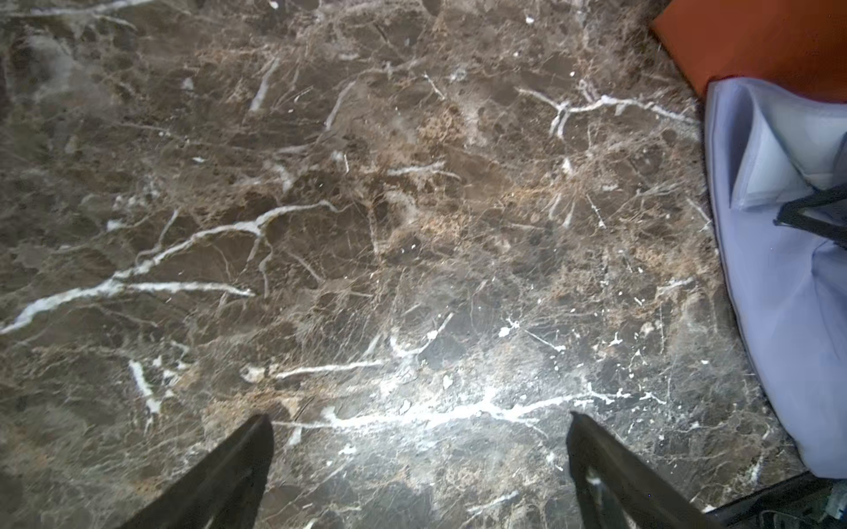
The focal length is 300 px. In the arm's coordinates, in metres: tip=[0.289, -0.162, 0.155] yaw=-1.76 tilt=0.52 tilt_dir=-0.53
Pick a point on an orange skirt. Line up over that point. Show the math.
Orange skirt: at (757, 45)
Spot straight below the gripper: (386, 334)
Gap right in the image ≈ 0.310 m
Gap up in the image ≈ 0.225 m
Image right, in the arm's axes = (cos(yaw), sin(yaw)) = (cos(-1.76), sin(-1.76)) = (-0.188, -0.982)
Image up, in the arm's axes = (-sin(yaw), cos(yaw)) = (0.982, -0.188)
Move = gap right × image right + gap up × image up = 0.310 × (-0.188, -0.982) + 0.225 × (0.982, -0.188) = (0.163, -0.347) m
Goal = tip + move = (0.289, -0.162) + (0.163, -0.347) = (0.452, -0.509) m
Length of the move = √(0.163² + (-0.347)²) = 0.383 m
Already lined up (within 0.02 m)? 0.383 ≥ 0.02, so no
